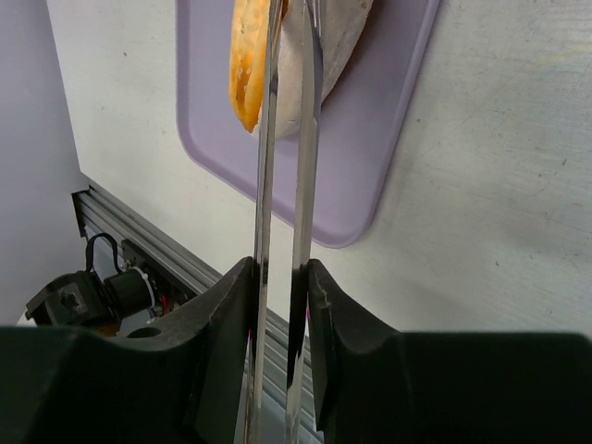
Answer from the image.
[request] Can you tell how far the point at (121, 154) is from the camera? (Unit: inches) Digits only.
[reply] 19.6
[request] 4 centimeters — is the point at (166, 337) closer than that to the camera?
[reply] no
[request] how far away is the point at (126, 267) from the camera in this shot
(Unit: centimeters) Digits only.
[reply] 58.9
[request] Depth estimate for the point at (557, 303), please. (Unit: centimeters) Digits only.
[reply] 17.5
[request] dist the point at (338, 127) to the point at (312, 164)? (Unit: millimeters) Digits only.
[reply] 96
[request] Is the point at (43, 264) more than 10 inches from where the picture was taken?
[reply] yes
